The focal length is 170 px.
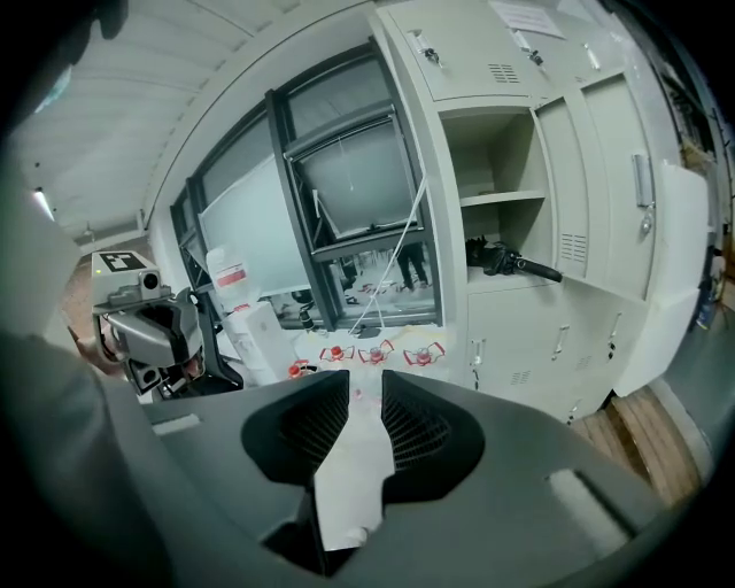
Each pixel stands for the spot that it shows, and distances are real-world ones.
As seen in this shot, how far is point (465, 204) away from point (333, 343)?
1235 mm

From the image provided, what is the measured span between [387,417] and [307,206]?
4.815ft

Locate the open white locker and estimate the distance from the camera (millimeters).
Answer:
[501, 161], 463 millimeters

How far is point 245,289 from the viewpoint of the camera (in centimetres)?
103.6

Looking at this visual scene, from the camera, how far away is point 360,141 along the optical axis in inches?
39.77

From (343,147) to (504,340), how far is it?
1.468m

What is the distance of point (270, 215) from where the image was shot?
135.2 centimetres

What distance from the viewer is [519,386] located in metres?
0.452

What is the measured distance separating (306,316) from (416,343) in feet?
3.117

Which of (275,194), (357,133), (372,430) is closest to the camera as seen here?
(372,430)

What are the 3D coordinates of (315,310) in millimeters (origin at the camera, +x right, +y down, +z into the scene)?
(-493, 194, 1569)

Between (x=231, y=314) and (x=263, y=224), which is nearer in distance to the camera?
(x=231, y=314)

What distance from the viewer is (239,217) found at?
4.873ft

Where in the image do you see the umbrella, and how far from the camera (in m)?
[512, 263], 0.363 m

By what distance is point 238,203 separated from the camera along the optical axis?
4.729 ft

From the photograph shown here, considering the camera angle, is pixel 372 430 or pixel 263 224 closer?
pixel 372 430

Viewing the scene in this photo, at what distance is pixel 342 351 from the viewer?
3.432 feet

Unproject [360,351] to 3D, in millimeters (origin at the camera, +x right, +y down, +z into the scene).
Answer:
(-48, 364, 981)

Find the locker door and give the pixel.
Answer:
(627, 236)

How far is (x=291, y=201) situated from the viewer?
1.144m
